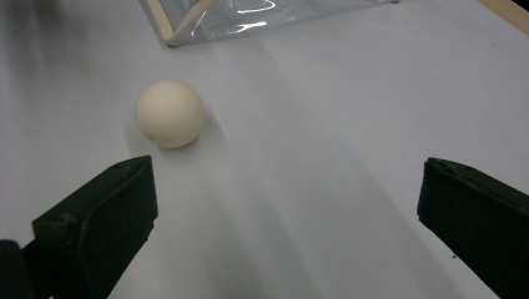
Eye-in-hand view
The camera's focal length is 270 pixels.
How far should the jaws open to grab the ball at pixel (170, 113)? Measure in cm. Format: JSON Answer: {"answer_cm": 3.8}
How far away does the ball at pixel (170, 113) sit from the point where this was shot? Measure in cm. Format: JSON Answer: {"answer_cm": 14.4}
